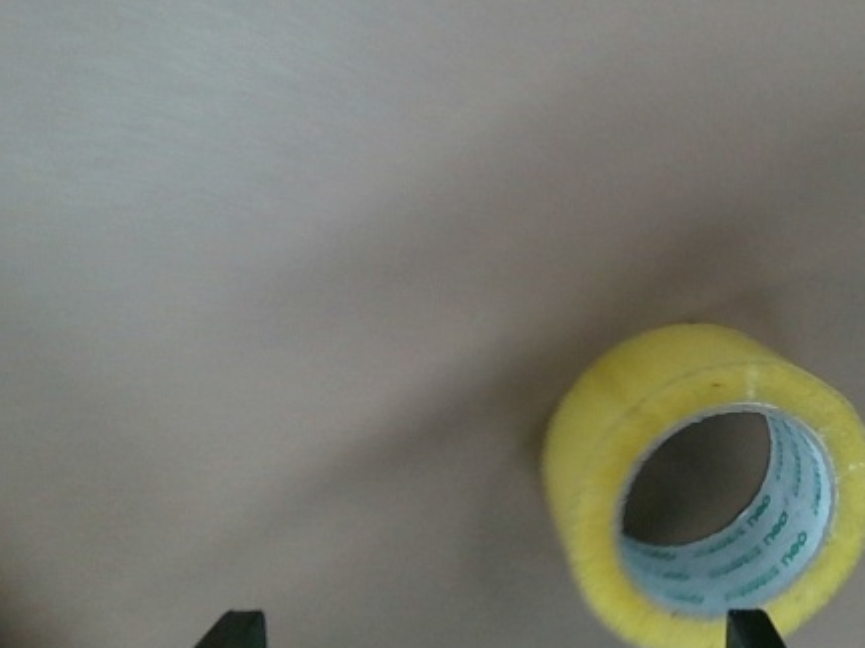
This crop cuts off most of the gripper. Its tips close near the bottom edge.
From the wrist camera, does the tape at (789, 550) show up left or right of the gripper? right
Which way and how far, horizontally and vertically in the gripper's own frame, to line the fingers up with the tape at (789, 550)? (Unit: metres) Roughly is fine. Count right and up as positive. [0.10, -0.03]
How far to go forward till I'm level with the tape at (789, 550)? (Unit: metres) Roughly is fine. 0.12
